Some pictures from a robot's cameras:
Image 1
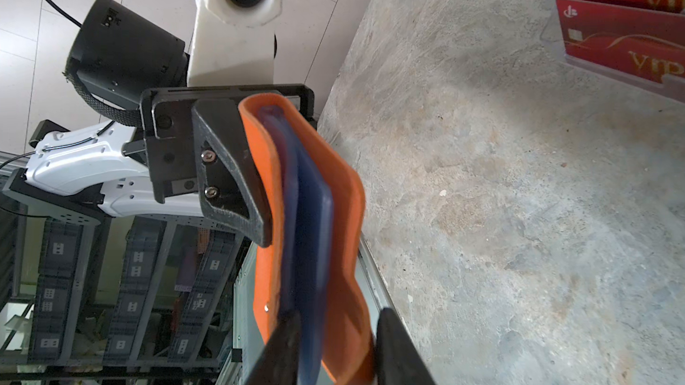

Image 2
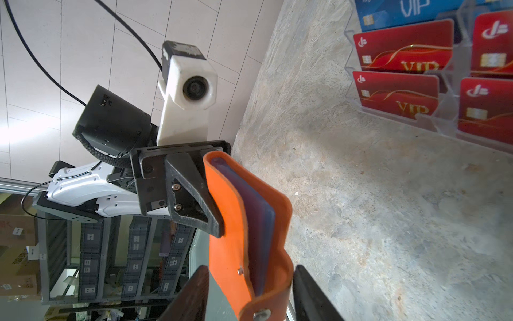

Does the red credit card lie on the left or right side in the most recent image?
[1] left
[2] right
2
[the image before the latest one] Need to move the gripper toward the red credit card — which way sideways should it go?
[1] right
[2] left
1
